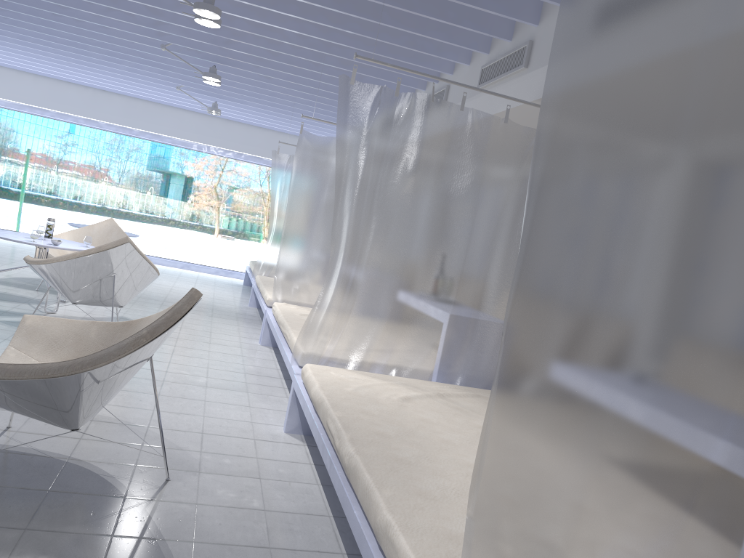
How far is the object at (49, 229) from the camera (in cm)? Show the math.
Edge pixels: (51, 217), (48, 238)
Actual span ≈ 17.7 cm
Span in the image = sqrt((51 - 48)^2 + (238 - 217)^2) = 21 px
Focal length ≈ 640 px
Depth = focal length * actual span / span in the image = 640 * 17.7 / 21 = 539.4 cm
